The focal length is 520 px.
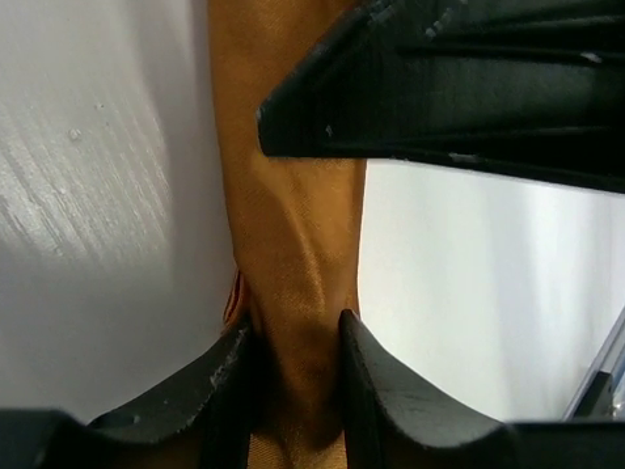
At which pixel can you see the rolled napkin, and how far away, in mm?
(282, 199), 128 mm

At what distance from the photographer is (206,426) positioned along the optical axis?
0.07m

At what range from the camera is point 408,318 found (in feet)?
0.70

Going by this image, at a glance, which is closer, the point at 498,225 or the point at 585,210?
the point at 498,225

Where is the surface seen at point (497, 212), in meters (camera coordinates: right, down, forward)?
(0.093, -0.011, 0.263)

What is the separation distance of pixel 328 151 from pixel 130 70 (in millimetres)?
50

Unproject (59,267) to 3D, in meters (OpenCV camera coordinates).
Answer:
(-0.055, 0.007, 0.110)

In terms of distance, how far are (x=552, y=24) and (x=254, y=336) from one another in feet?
0.31

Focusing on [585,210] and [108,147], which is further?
[585,210]

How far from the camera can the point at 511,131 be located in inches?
4.11

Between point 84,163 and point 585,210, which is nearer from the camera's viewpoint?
point 84,163

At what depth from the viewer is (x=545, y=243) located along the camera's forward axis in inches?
12.44

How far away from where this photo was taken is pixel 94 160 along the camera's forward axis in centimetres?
11.3

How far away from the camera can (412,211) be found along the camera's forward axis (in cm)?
20.6

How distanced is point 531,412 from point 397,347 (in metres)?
0.18

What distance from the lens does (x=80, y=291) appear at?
114 millimetres

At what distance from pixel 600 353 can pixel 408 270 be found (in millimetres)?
320

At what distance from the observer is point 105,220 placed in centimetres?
11.6
